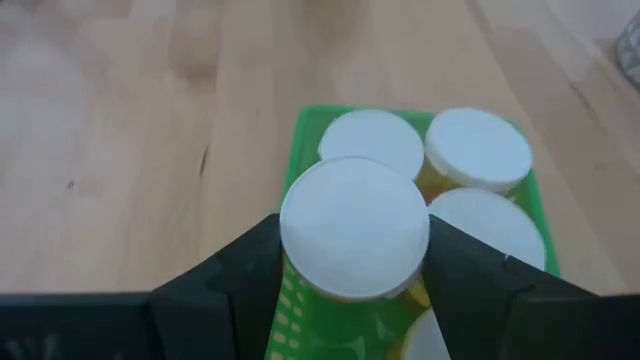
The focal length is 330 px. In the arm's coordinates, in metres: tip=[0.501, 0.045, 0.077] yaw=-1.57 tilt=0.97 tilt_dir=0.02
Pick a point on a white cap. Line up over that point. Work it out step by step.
White cap: pixel (298, 238)
Where the gripper would land: (350, 234)
Offset right in the picture ≈ -0.017 m
Offset up in the picture ≈ -0.007 m
Picture right, in the arm's axes = (cos(yaw), sin(yaw)) = (cos(-1.57), sin(-1.57)) = (0.001, -1.000)
Picture up, in the arm's axes = (-sin(yaw), cos(yaw)) = (1.000, 0.001)
Move = offset right × picture right + offset up × picture up = -0.017 × (0.001, -1.000) + (-0.007) × (1.000, 0.001) = (-0.007, 0.017) m
Target = tip + move = (0.501, 0.045) + (-0.007, 0.017) = (0.494, 0.062) m
Length of the move = √((-0.007)² + 0.017²) = 0.018 m
Lined up to begin with (within 0.02 m)? 0.018 < 0.02, so yes
